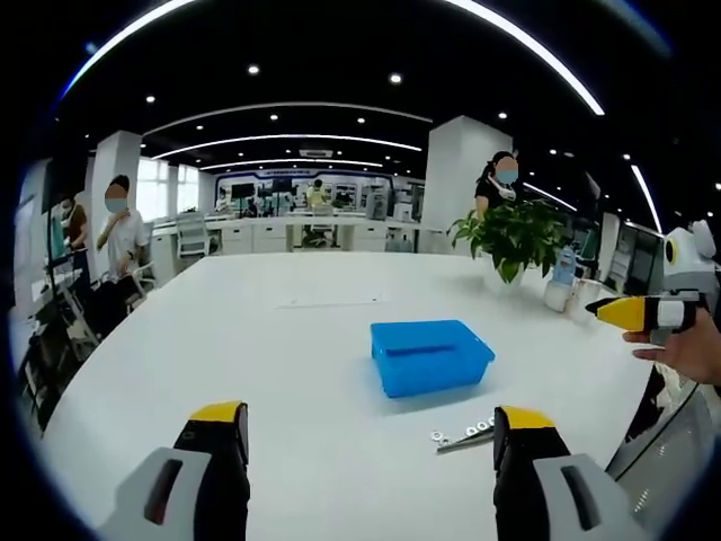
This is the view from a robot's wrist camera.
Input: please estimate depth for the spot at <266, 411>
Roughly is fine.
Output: around 0.25 metres
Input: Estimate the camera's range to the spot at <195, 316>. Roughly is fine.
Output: around 0.43 metres
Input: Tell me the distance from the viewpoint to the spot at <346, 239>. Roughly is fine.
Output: around 3.05 metres
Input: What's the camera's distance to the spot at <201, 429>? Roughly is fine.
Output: around 0.06 metres
